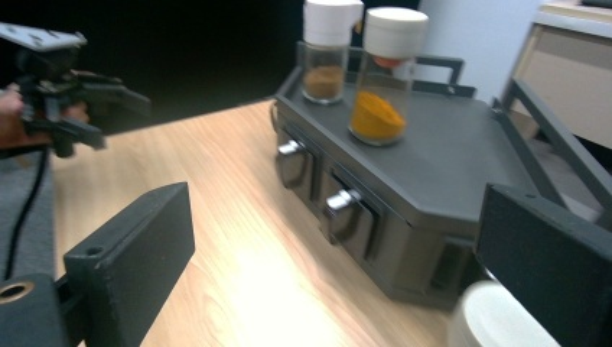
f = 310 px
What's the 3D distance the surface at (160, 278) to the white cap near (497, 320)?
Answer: 28.7 cm.
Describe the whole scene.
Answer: A dark grey, box-like stand with two small drawers on its front sits on a light wood surface, and two clear jars with white lids stand on top of it. One jar holds orange powder and the other holds something brown. Dark gripper jaws show at the left and right edges, another dark mechanical device is blurred at the upper left, and a white rounded object is partly visible at the lower right.
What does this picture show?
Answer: It shows a gripper's view of a dark grey stand with small drawers, holding two white-lidded jars of spice-like contents on a wooden surface.
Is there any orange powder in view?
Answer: Yes, in a clear jar.
